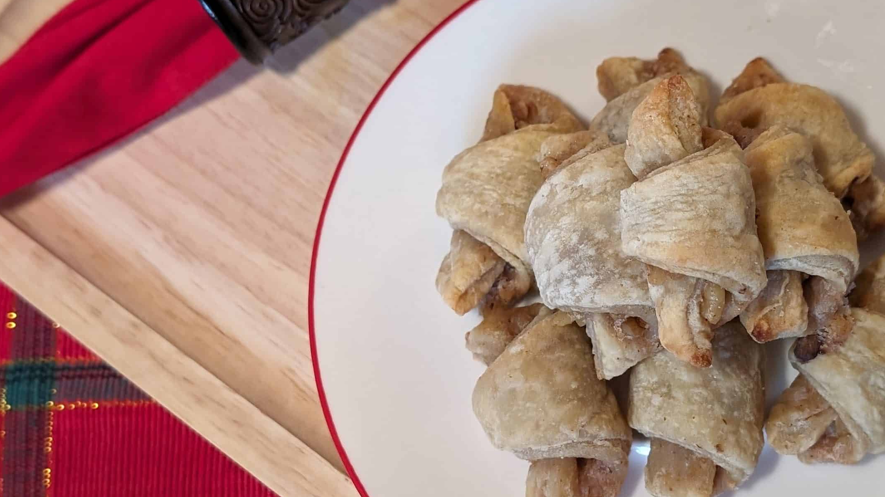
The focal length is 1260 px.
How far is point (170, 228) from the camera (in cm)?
44.1
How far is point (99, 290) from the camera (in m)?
0.435
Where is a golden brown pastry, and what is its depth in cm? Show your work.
Position in the image: (698, 193)
Endpoints: (673, 76), (702, 366)
Span in the image = √((702 - 673)² + (366 - 76)²) = 291 px
Physical span ≈ 7.5 cm
Distance = focal length · physical span / span in the image = 1260 · 7.5 / 291 = 32.5 cm
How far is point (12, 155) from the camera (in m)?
0.436
